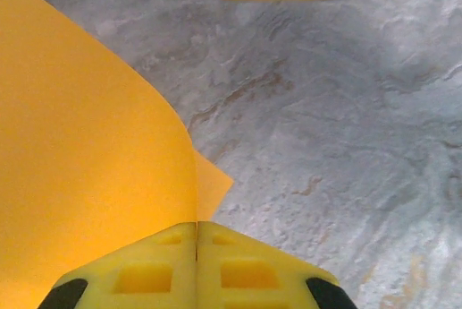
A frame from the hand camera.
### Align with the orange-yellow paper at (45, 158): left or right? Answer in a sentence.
In the photo, the orange-yellow paper at (45, 158) is found to the left of the gripper.

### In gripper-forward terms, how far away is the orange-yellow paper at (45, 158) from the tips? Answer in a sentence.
Depth-wise, along the approach, the orange-yellow paper at (45, 158) lies in front of the fingers by 3.0 centimetres.

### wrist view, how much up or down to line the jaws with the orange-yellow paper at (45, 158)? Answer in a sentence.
Aligning the fingers with the orange-yellow paper at (45, 158), as seen in the wrist camera, takes a vertical move of 0.6 centimetres up.

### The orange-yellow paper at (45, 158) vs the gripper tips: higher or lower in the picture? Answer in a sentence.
The orange-yellow paper at (45, 158) is higher in the picture.

